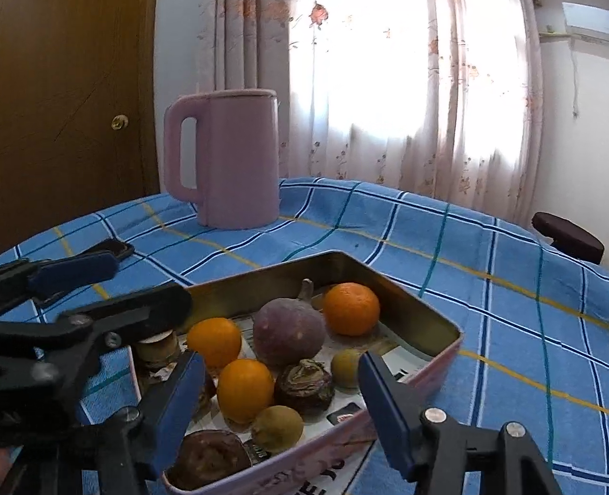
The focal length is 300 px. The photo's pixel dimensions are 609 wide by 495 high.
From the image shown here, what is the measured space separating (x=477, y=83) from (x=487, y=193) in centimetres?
75.3

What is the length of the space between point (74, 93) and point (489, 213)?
2325mm

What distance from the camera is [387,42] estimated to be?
3.372 ft

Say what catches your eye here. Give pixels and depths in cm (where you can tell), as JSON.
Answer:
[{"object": "big purple fruit", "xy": [288, 332], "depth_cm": 18.1}, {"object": "black phone", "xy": [106, 245]}, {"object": "pink kettle", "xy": [223, 157], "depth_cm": 40.7}, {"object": "pink metal tin", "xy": [449, 332], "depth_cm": 18.5}]

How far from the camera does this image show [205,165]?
0.416 meters

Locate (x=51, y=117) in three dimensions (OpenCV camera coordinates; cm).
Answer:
(-83.9, -48.3, 66.3)

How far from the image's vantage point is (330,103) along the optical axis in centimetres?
104.6

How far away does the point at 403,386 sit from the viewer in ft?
0.285

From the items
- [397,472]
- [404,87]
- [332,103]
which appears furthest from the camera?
[404,87]

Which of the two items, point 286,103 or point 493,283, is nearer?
point 493,283

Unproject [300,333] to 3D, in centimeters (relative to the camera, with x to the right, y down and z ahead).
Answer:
(-0.2, 5.4, 18.1)

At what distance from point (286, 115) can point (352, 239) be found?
765 mm

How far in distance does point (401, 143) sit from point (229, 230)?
3.721 feet

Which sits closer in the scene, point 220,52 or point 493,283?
point 493,283

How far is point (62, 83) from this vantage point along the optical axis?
643 millimetres

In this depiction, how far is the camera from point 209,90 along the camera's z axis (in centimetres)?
84.1

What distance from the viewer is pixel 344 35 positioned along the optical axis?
955mm

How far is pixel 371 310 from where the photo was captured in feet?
0.737
